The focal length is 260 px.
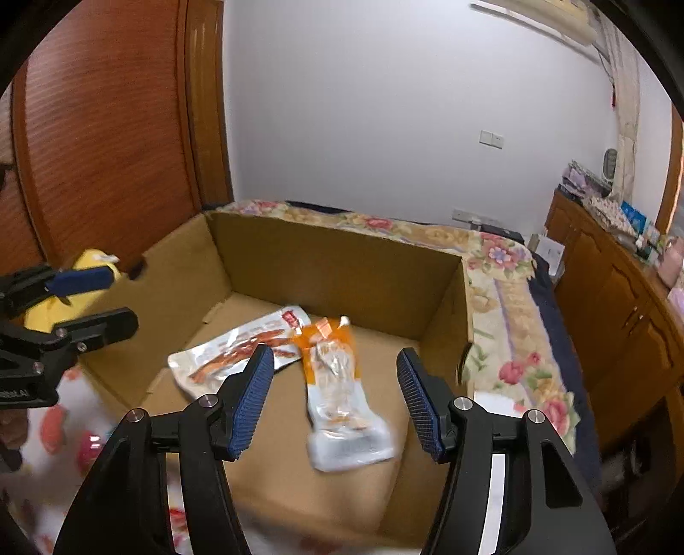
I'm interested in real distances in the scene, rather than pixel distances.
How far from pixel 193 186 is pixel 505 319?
130.0 cm

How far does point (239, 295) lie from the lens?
365 millimetres

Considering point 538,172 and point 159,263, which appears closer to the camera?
point 159,263

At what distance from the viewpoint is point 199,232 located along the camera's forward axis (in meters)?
0.294

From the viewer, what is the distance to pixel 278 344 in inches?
11.07

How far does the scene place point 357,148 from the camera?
1.671 meters

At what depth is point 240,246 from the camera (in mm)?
318

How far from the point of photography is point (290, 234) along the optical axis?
0.934 ft

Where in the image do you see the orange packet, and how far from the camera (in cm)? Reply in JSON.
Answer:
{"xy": [338, 380], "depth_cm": 24.9}

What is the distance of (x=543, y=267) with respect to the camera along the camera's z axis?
89.2 centimetres

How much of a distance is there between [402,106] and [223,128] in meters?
1.350

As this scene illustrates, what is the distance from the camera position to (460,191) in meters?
1.639

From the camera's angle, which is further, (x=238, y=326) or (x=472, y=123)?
(x=472, y=123)

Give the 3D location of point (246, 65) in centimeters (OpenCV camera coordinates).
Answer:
(-66.9, -164.6, 140.0)

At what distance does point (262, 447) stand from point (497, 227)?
2.058m

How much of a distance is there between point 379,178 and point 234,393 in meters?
1.899

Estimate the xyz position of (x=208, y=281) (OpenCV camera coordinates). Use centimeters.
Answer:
(-16.7, -0.2, 32.0)

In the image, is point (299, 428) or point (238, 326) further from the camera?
point (238, 326)
